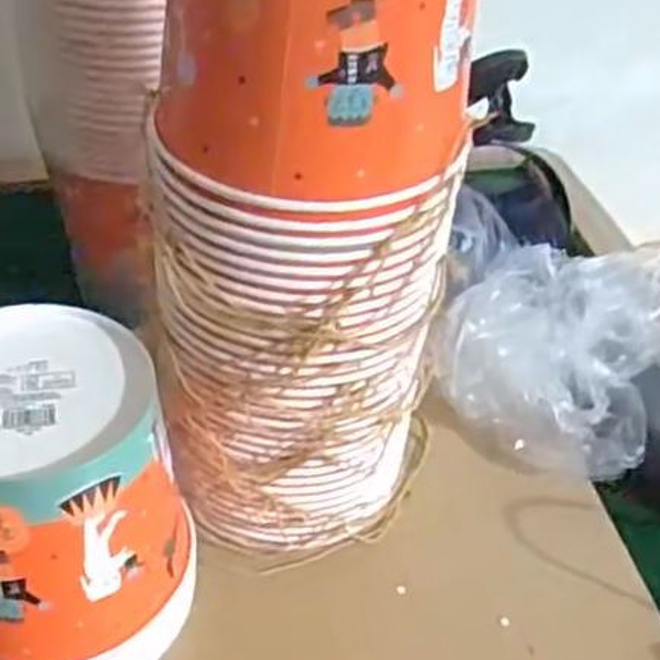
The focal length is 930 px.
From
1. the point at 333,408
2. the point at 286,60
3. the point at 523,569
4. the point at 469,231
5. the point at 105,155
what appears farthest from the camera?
the point at 469,231

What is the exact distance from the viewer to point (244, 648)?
510 mm

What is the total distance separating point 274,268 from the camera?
471 mm

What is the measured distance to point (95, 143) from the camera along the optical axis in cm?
67.5

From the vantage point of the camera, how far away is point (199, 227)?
47.0cm

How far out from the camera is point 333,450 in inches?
21.17

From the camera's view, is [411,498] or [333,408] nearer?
[333,408]

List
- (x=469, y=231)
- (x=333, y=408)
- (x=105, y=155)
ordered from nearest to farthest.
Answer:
1. (x=333, y=408)
2. (x=105, y=155)
3. (x=469, y=231)

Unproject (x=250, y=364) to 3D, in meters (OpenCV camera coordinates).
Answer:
(-0.044, 0.019, 0.501)

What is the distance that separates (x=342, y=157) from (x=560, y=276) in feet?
1.09

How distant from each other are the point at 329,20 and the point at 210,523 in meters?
0.31

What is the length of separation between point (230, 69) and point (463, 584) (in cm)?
34.6

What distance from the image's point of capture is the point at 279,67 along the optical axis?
16.33 inches

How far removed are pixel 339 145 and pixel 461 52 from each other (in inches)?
2.75

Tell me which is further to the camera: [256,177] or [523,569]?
[523,569]

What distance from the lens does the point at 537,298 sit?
721mm

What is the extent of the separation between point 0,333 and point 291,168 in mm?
177

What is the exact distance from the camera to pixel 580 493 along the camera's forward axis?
2.129 ft

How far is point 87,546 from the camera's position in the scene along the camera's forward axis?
43.0cm

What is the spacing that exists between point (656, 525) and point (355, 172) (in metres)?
0.35

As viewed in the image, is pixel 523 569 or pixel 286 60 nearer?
pixel 286 60

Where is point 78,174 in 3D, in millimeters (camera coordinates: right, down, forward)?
(-187, -114, 692)

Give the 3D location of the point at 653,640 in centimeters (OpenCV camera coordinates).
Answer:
(19.4, 18.8, 56.5)
